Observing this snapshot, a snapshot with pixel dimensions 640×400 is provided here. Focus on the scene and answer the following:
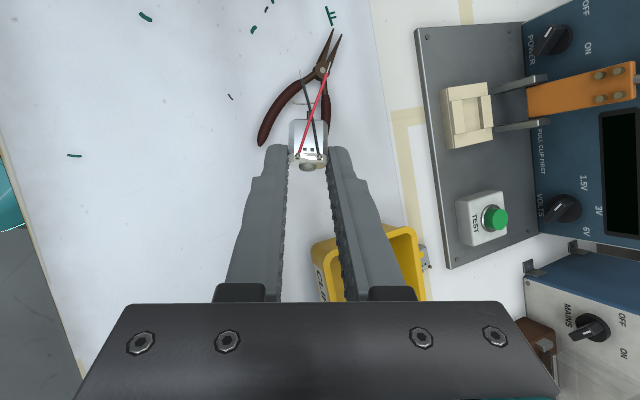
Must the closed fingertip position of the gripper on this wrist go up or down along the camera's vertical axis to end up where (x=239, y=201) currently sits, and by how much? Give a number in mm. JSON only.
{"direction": "down", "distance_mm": 24}

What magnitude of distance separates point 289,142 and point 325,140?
0.019 m

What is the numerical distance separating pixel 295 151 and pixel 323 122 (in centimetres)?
2.2

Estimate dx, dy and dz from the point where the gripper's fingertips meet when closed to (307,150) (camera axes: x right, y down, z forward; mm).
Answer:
(1, -3, -11)

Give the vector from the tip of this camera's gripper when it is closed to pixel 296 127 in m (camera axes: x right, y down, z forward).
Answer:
(-0.005, -0.015, -0.010)

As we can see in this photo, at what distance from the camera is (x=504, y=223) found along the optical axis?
0.308 metres

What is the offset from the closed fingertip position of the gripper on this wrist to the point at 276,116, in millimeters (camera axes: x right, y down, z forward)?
(-30, -47, 84)

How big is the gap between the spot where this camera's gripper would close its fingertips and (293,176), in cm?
10.2

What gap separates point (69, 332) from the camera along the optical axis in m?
0.217

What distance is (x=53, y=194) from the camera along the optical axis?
0.682ft

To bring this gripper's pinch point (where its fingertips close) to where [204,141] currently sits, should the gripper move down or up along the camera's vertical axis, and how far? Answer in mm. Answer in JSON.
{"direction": "up", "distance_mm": 24}

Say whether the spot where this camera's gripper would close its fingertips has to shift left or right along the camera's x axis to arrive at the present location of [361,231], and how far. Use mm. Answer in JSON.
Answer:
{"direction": "right", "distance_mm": 21}

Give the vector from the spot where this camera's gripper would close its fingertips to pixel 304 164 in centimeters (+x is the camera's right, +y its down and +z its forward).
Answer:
(-0.1, 0.4, -0.9)

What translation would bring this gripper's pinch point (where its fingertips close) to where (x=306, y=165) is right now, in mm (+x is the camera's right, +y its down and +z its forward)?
(0, 5, -9)

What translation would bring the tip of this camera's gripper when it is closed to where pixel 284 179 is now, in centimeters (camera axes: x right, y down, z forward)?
(-0.8, 1.4, -3.8)

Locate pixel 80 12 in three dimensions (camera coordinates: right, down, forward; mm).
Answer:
(-165, -129, 205)

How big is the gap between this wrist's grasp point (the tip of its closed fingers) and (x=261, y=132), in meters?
0.096

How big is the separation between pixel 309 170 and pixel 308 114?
3.1 centimetres

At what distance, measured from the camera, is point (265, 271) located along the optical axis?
0.083 m

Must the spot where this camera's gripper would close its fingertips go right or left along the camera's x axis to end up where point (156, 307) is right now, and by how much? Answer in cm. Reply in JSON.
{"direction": "left", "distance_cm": 2.6}
